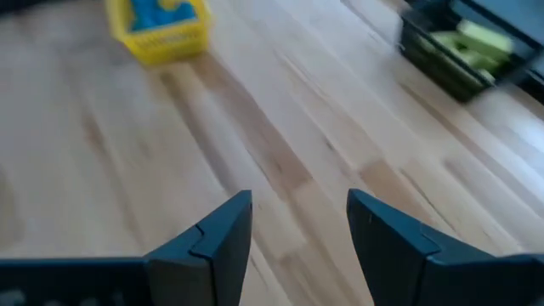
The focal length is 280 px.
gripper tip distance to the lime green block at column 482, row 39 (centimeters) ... 38.4
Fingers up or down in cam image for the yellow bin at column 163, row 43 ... up
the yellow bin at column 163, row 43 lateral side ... left
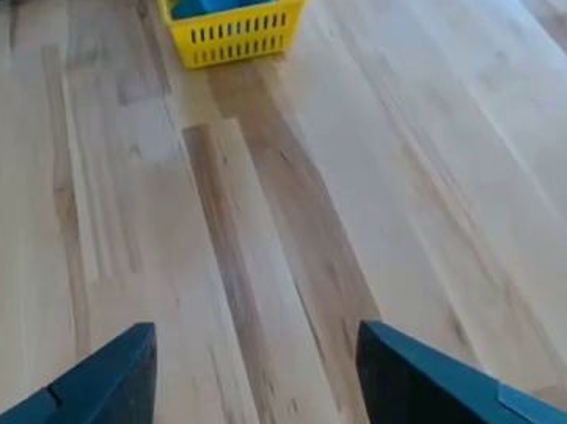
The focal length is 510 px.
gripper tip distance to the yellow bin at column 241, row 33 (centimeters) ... 34.7
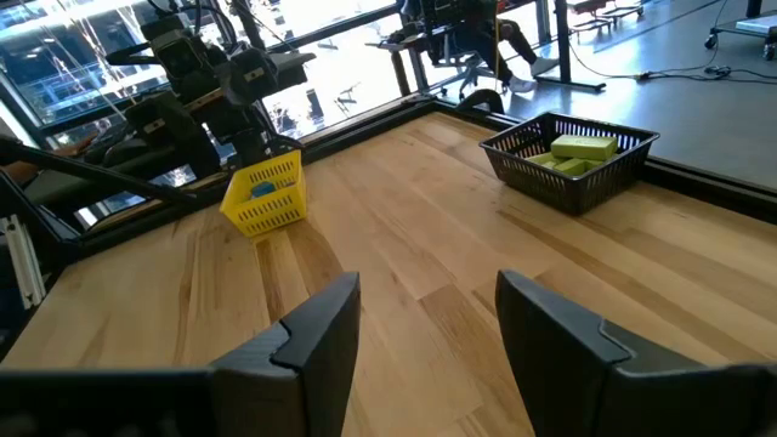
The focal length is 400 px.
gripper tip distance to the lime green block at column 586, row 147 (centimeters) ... 37.5
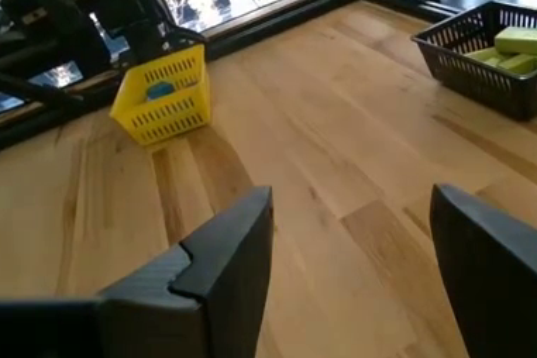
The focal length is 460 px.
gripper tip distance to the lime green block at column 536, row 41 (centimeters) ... 37.6
